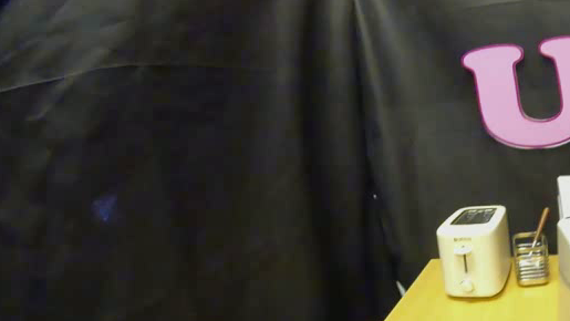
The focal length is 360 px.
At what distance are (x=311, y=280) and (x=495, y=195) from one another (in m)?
0.481

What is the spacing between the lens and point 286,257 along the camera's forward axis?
2.222ft

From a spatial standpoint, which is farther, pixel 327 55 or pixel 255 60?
pixel 327 55

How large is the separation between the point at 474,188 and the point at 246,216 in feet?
1.740

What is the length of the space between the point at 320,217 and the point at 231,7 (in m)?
0.559

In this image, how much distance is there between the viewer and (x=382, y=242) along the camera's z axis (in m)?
0.870

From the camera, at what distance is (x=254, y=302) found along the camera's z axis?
0.611m

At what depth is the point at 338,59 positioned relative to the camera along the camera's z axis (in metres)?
0.861

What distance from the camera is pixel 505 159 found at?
690mm

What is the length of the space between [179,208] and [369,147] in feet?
1.685

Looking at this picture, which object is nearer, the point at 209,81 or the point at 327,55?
the point at 209,81

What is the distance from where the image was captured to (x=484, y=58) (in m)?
0.704

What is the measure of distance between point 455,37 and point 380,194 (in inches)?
19.29

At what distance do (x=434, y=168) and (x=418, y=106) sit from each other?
18.2 cm

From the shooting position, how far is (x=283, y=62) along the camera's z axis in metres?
0.766

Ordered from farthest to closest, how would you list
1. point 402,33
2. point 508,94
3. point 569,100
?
point 402,33 > point 508,94 > point 569,100

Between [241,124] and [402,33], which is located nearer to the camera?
[241,124]

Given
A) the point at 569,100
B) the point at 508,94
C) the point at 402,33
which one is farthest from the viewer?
the point at 402,33

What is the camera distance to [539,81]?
62.2cm

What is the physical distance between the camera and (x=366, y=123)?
2.924 feet

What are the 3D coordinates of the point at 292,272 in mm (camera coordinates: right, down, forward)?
(6, 246, 676)

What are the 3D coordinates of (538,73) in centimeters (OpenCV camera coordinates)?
(52.4, -25.2, 62.2)

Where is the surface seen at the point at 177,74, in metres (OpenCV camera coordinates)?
(-0.212, -0.178, 0.619)
